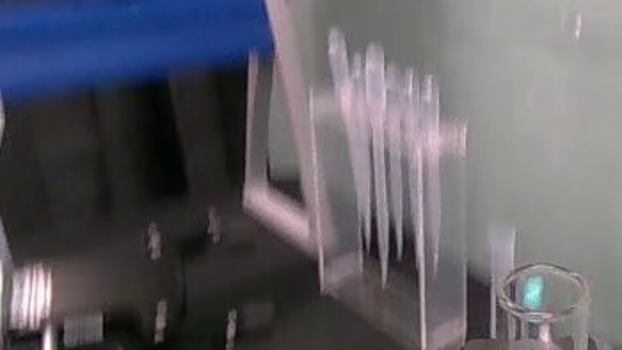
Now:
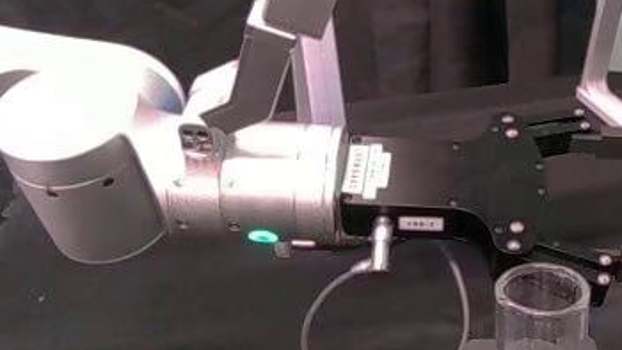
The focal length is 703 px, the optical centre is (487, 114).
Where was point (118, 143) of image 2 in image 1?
out of view
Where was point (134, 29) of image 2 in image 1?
out of view
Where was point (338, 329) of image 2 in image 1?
out of view
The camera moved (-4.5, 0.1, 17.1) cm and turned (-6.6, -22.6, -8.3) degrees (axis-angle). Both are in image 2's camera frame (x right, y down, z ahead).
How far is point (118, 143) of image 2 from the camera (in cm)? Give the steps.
Match in image 1: out of view, so can't triangulate
Depth by eye ≈ 31.9 cm
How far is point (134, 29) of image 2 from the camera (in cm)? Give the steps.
Match in image 1: out of view, so can't triangulate
Depth by eye ≈ 116.1 cm
